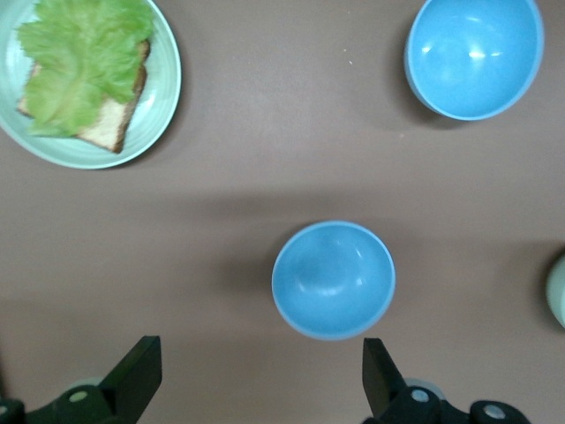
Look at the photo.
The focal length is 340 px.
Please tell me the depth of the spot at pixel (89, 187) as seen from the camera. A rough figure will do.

Around 0.39m.

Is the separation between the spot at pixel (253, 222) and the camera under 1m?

Yes.

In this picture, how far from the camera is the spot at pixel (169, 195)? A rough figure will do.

Around 0.39m.

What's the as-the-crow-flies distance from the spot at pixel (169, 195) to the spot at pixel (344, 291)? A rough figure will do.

Around 0.23m.

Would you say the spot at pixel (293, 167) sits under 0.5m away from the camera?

Yes.

